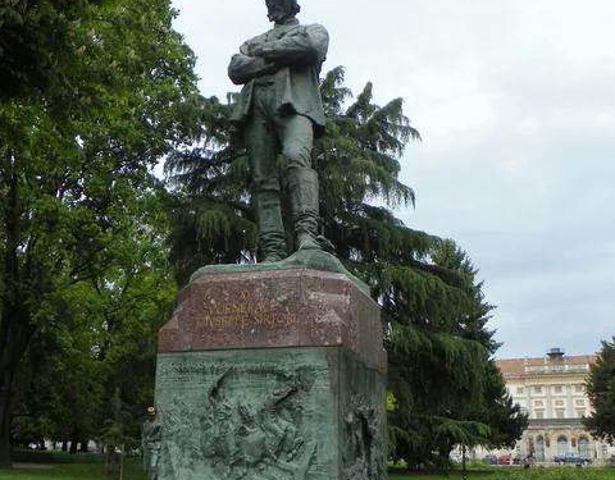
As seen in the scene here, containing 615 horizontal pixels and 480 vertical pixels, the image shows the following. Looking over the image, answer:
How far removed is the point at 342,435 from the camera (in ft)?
16.3

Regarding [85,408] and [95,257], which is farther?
[85,408]

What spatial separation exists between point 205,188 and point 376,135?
5.70 meters

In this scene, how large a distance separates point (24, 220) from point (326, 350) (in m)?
18.7

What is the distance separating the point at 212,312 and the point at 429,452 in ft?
82.0

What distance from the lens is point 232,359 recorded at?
5.28 meters

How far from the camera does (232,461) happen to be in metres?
5.03

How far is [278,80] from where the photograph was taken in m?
6.25

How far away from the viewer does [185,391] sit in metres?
5.32

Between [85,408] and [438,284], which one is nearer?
[438,284]

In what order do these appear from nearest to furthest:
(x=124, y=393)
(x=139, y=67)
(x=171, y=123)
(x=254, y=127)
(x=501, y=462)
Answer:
(x=254, y=127) → (x=139, y=67) → (x=171, y=123) → (x=124, y=393) → (x=501, y=462)

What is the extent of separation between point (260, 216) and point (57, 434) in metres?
35.2

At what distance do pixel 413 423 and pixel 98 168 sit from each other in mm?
14328

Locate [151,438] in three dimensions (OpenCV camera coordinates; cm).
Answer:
(-109, 139, 529)

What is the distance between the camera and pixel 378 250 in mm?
23536

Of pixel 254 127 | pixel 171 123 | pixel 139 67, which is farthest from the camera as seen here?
pixel 171 123

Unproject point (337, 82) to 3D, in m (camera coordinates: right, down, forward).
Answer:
(0.95, -5.01, 24.38)

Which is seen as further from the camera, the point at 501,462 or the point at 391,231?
the point at 501,462

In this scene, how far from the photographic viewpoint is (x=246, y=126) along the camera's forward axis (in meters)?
6.48

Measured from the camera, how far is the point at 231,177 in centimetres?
2201

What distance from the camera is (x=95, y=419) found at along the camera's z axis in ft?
107

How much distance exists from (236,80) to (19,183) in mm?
11953

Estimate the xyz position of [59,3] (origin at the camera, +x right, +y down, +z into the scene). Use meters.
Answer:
(-2.86, -2.73, 8.79)
